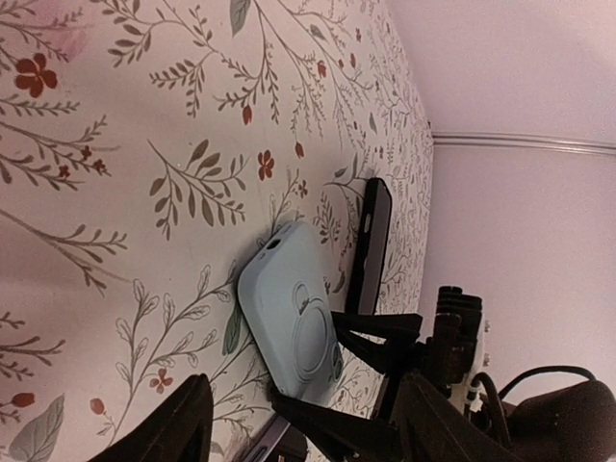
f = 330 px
- fingertip distance (the phone @ x=364, y=284): 23.1 cm
- fingertip distance (the blue case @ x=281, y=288): 8.9 cm
